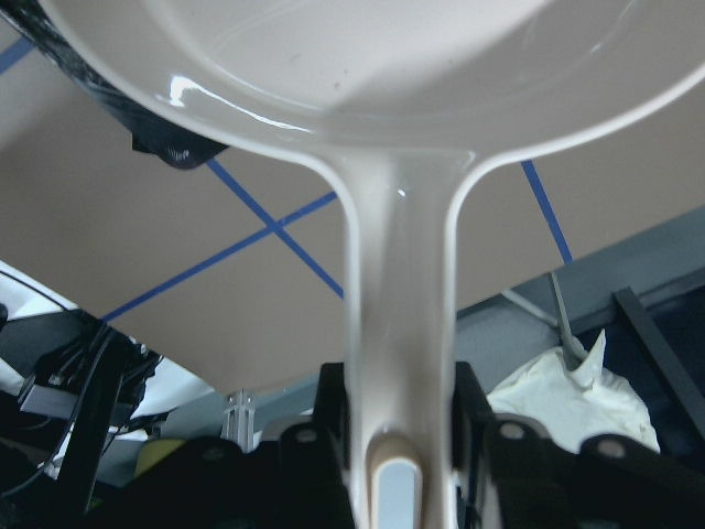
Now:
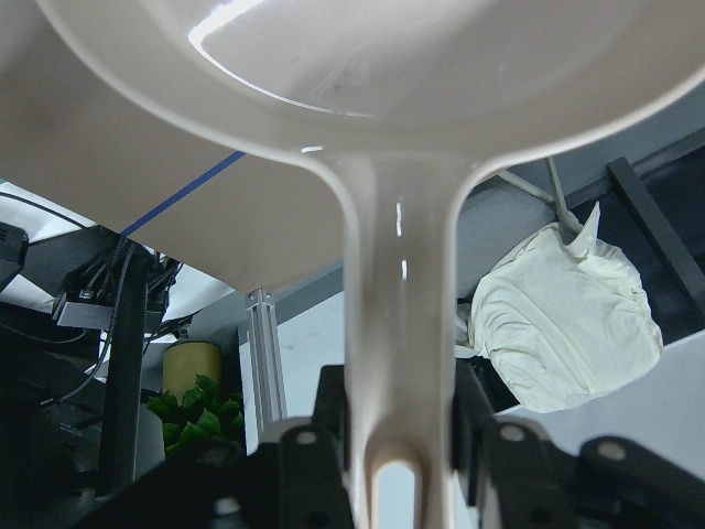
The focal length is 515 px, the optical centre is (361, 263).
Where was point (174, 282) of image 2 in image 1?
[153, 375]
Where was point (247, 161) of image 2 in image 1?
[240, 256]
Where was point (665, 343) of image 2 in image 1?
hidden
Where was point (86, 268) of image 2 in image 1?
[62, 352]
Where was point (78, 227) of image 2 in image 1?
[60, 309]
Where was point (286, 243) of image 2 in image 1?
[274, 344]
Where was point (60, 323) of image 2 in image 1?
[23, 408]
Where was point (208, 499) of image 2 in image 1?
on the gripper
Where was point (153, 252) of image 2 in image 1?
[135, 342]
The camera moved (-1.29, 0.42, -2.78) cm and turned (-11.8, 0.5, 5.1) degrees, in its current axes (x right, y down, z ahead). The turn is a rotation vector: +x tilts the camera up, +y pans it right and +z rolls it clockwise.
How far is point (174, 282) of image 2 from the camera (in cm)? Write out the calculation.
Match in image 1: (153, 375)
Lens distortion: small
Without the rotation = (153, 375) rotated by (11.8, -0.5, -5.1) degrees = (159, 285)
Parallax in x = 159 - 174 = -15 px
Pixels from centre = 159 - 361 = -202 px
Depth = (focal length * move right - pixels from centre * move ahead) / parallax = (515 * (-1.29) - (-202) * (-2.78)) / (-15) = (-664.35 - 561.56) / (-15) = -1225.91 / (-15) = 81.7 cm
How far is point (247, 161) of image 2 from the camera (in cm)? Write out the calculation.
Match in image 1: (240, 256)
Lens distortion: small
Without the rotation = (240, 256) rotated by (11.8, -0.5, -5.1) degrees = (228, 160)
Parallax in x = 228 - 247 = -19 px
Pixels from centre = 228 - 361 = -133 px
Depth = (focal length * move right - pixels from centre * move ahead) / parallax = (515 * (-1.29) - (-133) * (-2.78)) / (-19) = (-664.35 - 369.74) / (-19) = -1034.09 / (-19) = 54.4 cm
